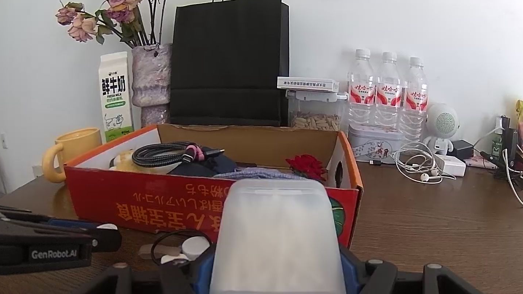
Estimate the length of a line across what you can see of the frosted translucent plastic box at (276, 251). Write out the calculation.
Real span ≈ 5.3 cm
Edge pixels: (215, 251), (339, 251)
Span in pixels = 339 − 215 = 124 px
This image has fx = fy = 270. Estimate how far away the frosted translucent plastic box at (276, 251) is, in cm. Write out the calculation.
Depth = focal length × real span / span in pixels = 270 × 5.3 / 124 = 11.5 cm
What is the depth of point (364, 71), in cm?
52.7
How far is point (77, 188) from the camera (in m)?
0.252
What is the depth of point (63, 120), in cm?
76.5
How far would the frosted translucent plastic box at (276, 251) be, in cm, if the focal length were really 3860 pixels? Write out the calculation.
Depth = focal length × real span / span in pixels = 3860 × 5.3 / 124 = 165.0 cm
